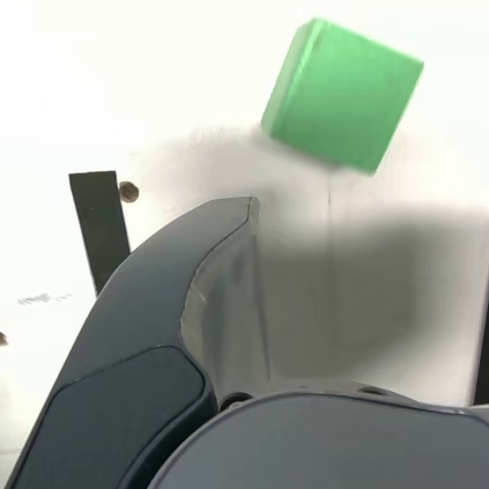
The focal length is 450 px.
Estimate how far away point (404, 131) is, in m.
0.192
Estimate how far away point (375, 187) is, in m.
0.201
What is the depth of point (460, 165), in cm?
19.9
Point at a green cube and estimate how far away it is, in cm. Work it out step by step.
Position in the image: (349, 98)
Opposite edges: (313, 158), (365, 37)
Size in the image = √((365 − 313)² + (158 − 37)²) = 132 px
True size ≈ 4.1 cm
Distance from the camera = focal length × true size ÷ size in the image = 450 × 4.1 ÷ 132 = 14.0 cm
